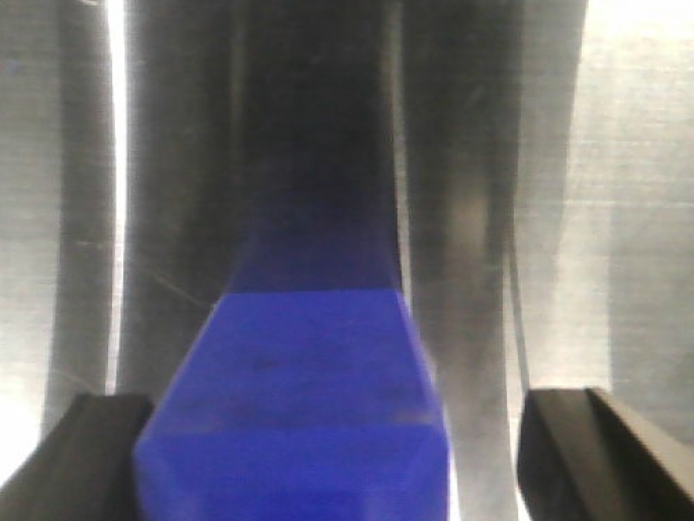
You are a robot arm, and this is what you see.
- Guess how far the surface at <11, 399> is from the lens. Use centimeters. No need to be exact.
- Around 17 cm.
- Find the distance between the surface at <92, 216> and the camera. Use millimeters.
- It's roughly 163 mm from the lens.
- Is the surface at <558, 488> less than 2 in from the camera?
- Nope
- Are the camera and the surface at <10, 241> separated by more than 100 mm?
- Yep
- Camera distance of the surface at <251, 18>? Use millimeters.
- The camera is 155 mm from the surface at <251, 18>.
